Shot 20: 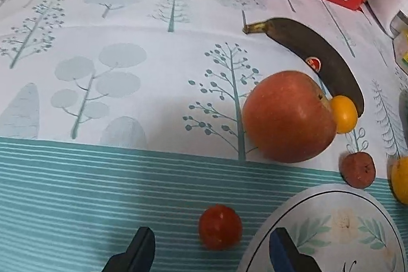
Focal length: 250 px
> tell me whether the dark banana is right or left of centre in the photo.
right
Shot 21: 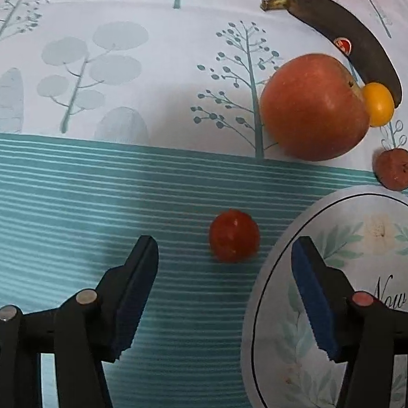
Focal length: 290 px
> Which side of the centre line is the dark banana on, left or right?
right
